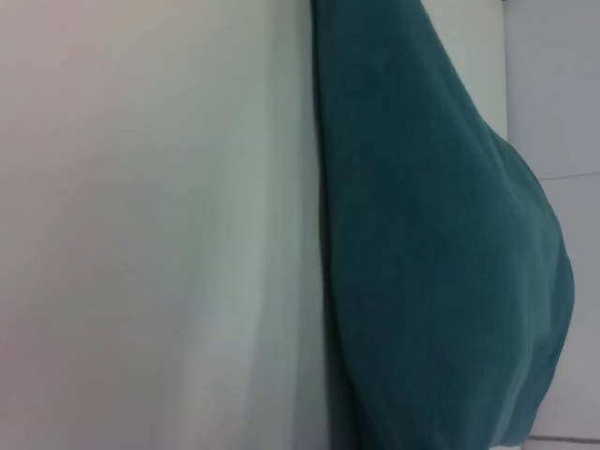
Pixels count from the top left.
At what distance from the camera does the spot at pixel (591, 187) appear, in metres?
around 0.832 m

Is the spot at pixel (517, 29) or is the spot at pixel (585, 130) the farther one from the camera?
the spot at pixel (517, 29)

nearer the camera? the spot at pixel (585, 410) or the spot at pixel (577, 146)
the spot at pixel (585, 410)

